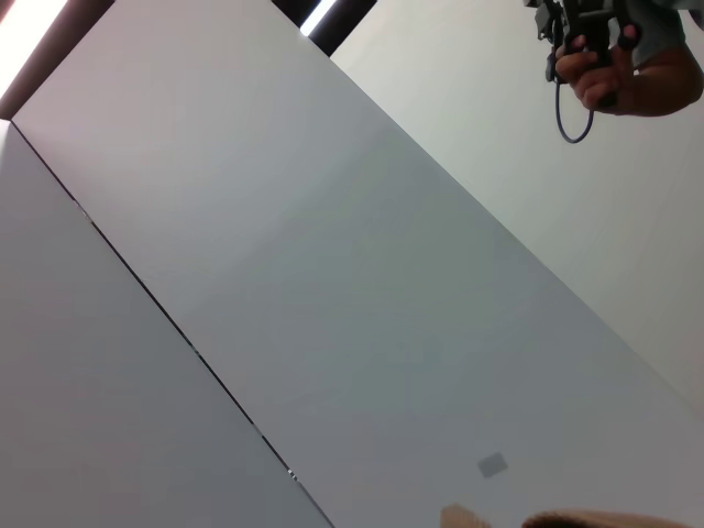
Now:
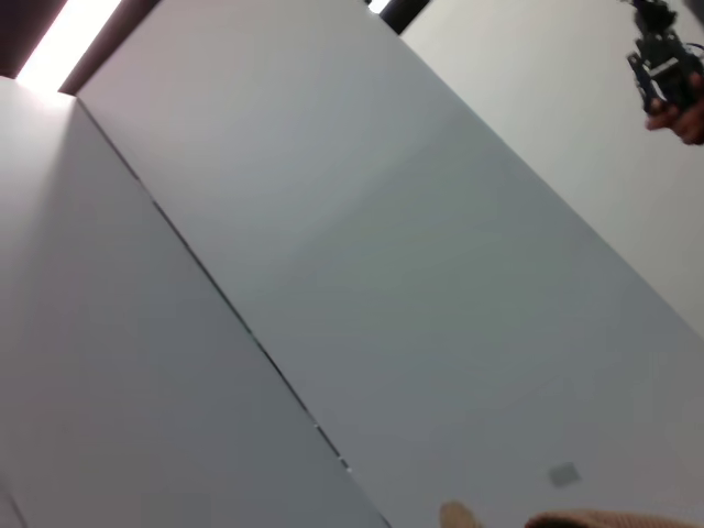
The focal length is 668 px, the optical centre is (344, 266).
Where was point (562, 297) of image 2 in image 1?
[485, 299]
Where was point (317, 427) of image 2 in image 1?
[262, 437]
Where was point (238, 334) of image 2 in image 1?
[179, 349]
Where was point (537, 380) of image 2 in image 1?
[465, 377]
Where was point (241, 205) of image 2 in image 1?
[179, 222]
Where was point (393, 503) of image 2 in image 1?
[335, 502]
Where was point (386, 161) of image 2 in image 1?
[318, 176]
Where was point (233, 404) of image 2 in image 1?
[176, 416]
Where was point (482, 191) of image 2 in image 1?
[408, 202]
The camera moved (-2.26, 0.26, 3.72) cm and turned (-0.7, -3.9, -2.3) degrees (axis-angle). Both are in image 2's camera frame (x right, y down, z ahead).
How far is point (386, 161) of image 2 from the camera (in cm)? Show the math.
Match in image 1: (318, 176)
Lens distortion: small
With the camera's turn undone = (318, 176) rotated by (0.7, 3.9, 2.3) degrees = (367, 168)
Disparity in x = 367 - 386 = -19 px
Pixels from centre = 367 - 344 = 23 px
Depth = (focal length * move right - pixels from centre * move ahead) / disparity = (668 * (-2.26) - 23 * 3.72) / (-19) = (-1509.68 - 85.56) / (-19) = -1595.24 / (-19) = 84.0 cm
